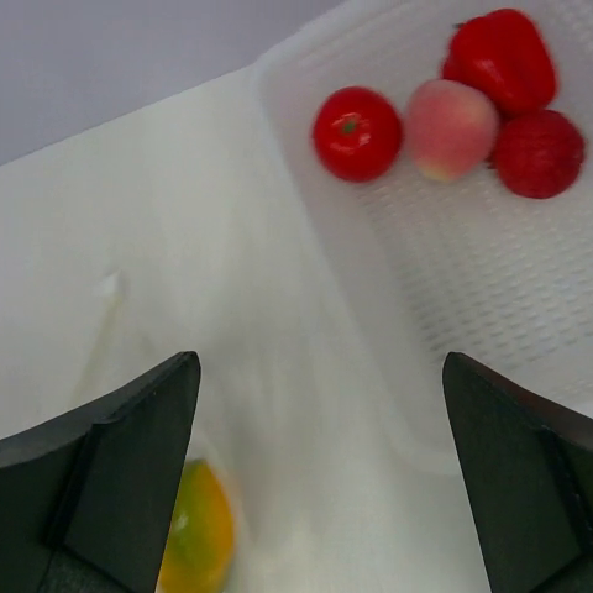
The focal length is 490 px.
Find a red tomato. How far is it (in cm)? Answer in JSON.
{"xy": [357, 134], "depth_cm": 38.6}
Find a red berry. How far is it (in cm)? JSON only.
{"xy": [539, 153], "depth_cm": 34.7}
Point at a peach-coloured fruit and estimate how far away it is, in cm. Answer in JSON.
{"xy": [452, 127], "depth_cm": 36.2}
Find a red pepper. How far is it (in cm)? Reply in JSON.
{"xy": [499, 59], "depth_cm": 37.0}
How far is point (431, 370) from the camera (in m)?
0.398
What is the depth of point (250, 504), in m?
0.411
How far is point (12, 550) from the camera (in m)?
0.063
